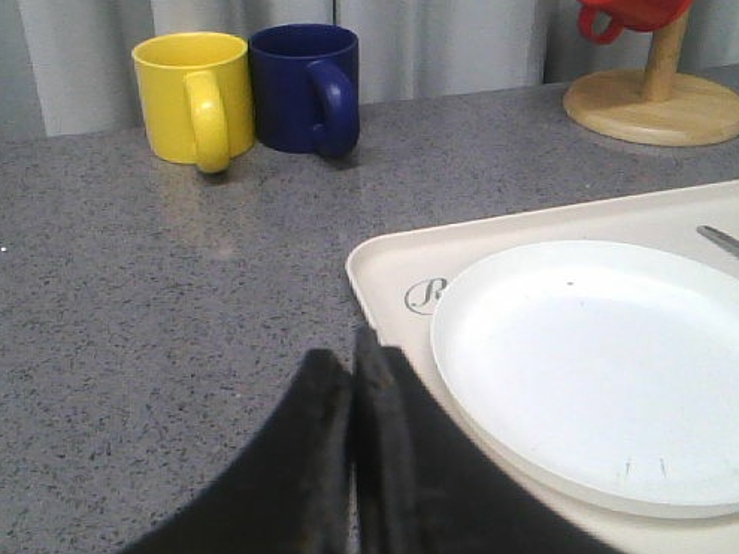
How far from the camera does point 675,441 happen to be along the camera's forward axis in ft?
1.109

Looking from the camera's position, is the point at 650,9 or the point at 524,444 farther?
the point at 650,9

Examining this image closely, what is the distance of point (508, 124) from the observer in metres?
0.622

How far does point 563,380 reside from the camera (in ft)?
1.209

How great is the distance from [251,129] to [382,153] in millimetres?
108

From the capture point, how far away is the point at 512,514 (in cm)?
7.2

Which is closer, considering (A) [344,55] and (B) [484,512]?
(B) [484,512]

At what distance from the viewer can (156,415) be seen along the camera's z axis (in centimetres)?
35.2

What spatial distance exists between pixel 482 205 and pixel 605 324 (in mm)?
141

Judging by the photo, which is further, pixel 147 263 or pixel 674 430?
pixel 147 263

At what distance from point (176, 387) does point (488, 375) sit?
155 millimetres

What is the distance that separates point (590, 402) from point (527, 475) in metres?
0.057

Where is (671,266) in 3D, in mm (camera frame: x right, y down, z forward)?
(170, -6, 419)

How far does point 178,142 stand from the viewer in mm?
553

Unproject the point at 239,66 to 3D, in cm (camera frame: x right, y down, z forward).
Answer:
(-9.8, -15.9, 54.3)

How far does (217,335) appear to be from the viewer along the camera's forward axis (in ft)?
1.308

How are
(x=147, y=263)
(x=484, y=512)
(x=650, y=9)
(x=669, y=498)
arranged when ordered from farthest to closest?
1. (x=650, y=9)
2. (x=147, y=263)
3. (x=669, y=498)
4. (x=484, y=512)

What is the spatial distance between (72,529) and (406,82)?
19.64 inches

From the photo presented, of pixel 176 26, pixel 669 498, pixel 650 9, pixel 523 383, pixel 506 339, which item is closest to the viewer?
pixel 669 498

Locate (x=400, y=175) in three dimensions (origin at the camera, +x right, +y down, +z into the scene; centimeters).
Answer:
(2.4, -7.7, 55.1)

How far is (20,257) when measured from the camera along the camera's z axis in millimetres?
462

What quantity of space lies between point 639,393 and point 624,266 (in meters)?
0.094

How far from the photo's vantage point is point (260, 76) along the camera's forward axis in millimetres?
553
